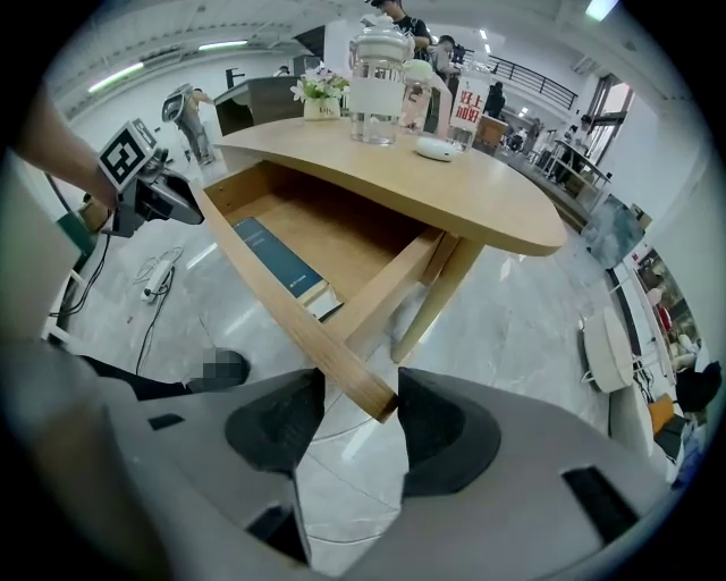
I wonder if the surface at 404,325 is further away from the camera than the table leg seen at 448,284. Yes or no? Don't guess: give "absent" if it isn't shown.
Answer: Yes.
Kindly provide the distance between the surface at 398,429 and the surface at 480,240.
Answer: 0.500 metres.
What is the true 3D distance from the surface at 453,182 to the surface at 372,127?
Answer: 0.159 metres.
